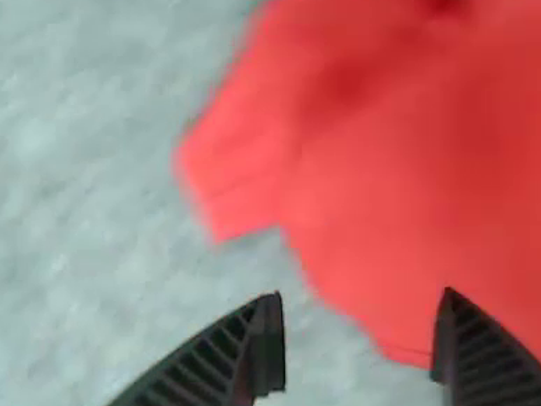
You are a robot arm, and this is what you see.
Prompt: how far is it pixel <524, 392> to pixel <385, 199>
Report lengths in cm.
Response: About 13.0 cm.

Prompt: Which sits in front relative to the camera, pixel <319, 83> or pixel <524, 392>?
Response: Pixel <524, 392>.

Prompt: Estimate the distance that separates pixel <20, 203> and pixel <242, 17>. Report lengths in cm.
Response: About 10.8 cm.

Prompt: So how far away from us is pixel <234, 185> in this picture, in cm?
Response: About 23.3 cm.

